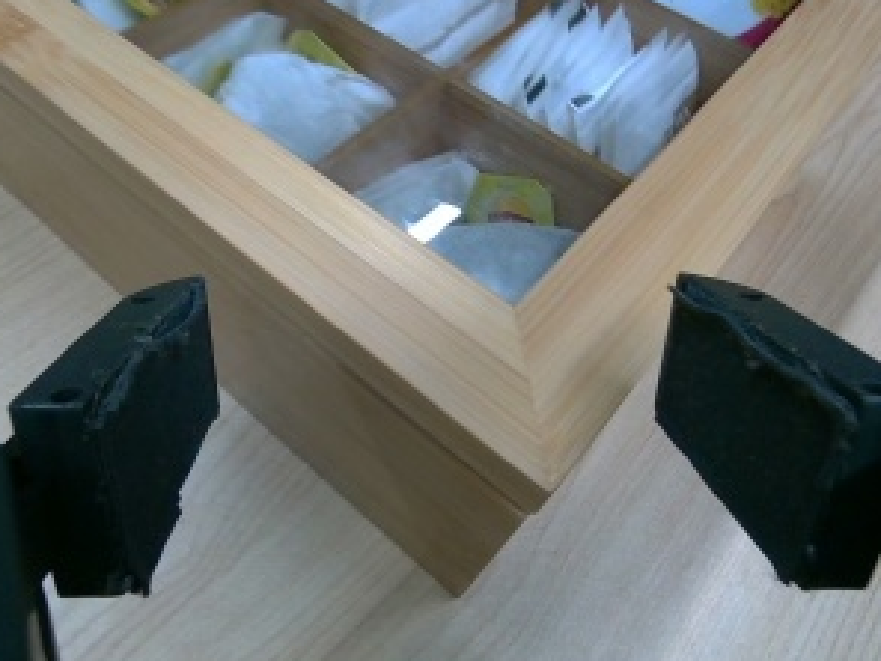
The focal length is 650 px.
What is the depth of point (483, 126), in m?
0.164
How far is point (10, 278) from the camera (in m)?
0.212
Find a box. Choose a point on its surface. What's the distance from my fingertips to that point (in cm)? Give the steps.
Where the fingertips would meet: at (424, 308), depth ≈ 10.8 cm
Box: at (436, 391), depth ≈ 10.8 cm
Forward = object depth - fingertip depth = 10.8 - 10.8 = 0.0 cm
Right of the fingertips ≈ 0.2 cm
Down from the fingertips ≈ 1.4 cm
Total distance = √(forward² + right² + down²) = √(0.0² + 0.2² + 1.4²) = 1.4 cm
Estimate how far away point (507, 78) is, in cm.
16.6
